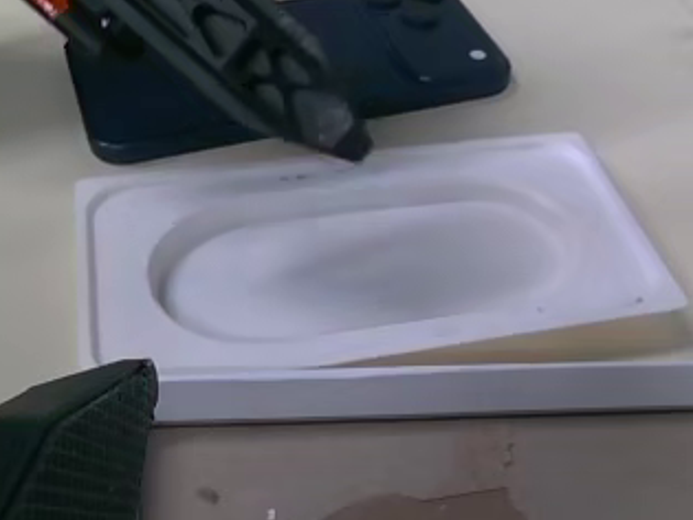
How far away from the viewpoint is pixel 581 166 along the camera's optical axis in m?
0.323

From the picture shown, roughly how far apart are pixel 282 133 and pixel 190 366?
0.248 ft

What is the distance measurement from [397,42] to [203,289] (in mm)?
145

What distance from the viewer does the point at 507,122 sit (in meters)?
0.348

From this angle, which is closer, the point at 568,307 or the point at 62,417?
the point at 62,417

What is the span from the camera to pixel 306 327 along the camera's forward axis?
0.266m

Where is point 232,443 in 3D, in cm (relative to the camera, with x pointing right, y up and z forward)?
(-3.1, -5.0, 23.6)

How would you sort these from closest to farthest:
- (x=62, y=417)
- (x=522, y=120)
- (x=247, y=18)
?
(x=62, y=417), (x=247, y=18), (x=522, y=120)

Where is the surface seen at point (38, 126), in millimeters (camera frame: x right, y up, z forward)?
(-116, 50, 335)

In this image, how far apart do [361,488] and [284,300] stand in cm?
7.1

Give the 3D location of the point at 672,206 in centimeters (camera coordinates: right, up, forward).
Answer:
(11.8, 1.9, 31.2)

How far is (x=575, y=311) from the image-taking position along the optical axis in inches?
10.64

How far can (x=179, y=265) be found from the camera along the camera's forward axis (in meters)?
0.284

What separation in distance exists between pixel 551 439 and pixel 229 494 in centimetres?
8.9

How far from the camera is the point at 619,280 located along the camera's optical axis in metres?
0.281

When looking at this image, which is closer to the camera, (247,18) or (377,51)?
(247,18)

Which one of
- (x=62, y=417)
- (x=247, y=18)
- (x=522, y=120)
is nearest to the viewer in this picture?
(x=62, y=417)

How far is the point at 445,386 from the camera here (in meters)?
0.239

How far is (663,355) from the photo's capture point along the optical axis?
26.0 centimetres

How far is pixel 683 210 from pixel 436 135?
0.096 m

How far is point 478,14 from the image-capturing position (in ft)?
1.331

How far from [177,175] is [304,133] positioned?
0.064m

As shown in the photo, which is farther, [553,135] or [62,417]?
[553,135]
